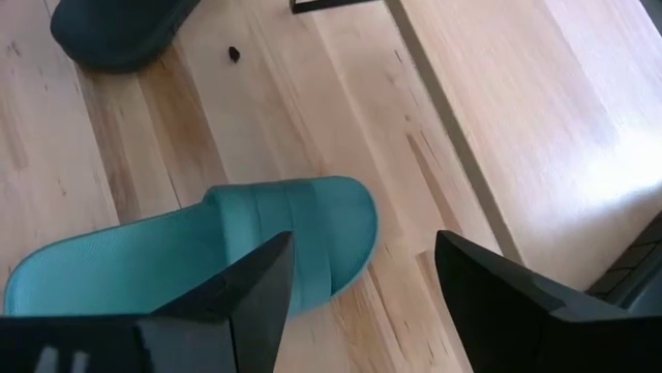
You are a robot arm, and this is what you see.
> Please give the three-axis offset from the jaws to the black slide. (Unit: centimetres)
left: 19.6 cm, then up: 8.1 cm, then forward: 20.6 cm
